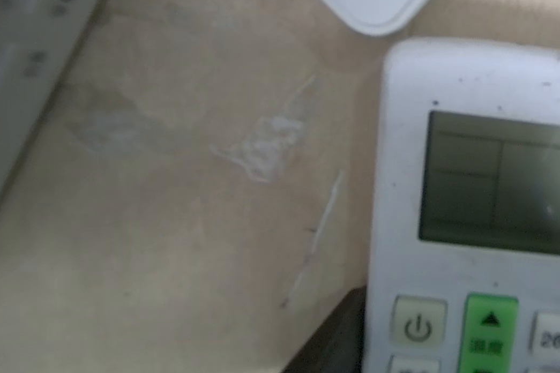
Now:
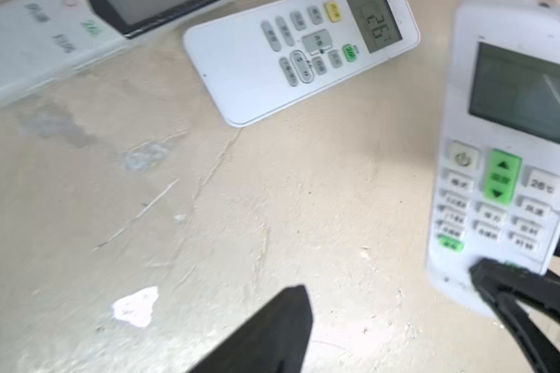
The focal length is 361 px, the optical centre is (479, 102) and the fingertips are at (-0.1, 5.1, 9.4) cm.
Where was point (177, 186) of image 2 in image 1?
[346, 185]
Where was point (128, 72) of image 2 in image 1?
out of view
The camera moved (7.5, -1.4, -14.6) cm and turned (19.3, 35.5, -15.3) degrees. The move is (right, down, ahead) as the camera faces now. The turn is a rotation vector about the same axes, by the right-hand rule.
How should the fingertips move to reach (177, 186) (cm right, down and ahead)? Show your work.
Match in image 1: (346, 185)
Lens distortion: small
With the camera's turn undone = (346, 185) rotated by (-19.3, -35.5, 15.3) degrees = (-214, 334)
Parallax in x = -214 − 177 = -391 px
Pixels from centre = -214 − 479 = -693 px
Depth = (focal length × move right − pixels from centre × move ahead) / parallax = (361 × 7.5 − (-693) × (-14.6)) / (-391) = (2707.5 − 10117.8) / (-391) = -7410.3 / (-391) = 19.0 cm
Right of the camera ≈ -16.0 cm
Down from the camera ≈ 4.2 cm
Offset = (right, down, depth) − fingertips = (-16.0, 4.2, 19.0) − (-0.1, 5.1, 9.4) = (-15.9, -0.9, 9.6) cm
If I closed now, would that point be between the fingertips? no
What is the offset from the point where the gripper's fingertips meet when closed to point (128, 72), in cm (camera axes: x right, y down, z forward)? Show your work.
Match in image 1: out of view, so can't triangulate
Depth by eye ≈ 18.0 cm
Right of the camera = (x − centre x) × depth / focal length = (128 − 479) × 18.0 / 361 = -17.5 cm
Down from the camera = (y − centre y) × depth / focal length = (72 − 102) × 18.0 / 361 = -1.5 cm
Offset = (right, down, depth) − fingertips = (-17.5, -1.5, 18.0) − (-0.1, 5.1, 9.4) = (-17.4, -6.6, 8.6) cm
If I closed now, would that point be between the fingertips? no
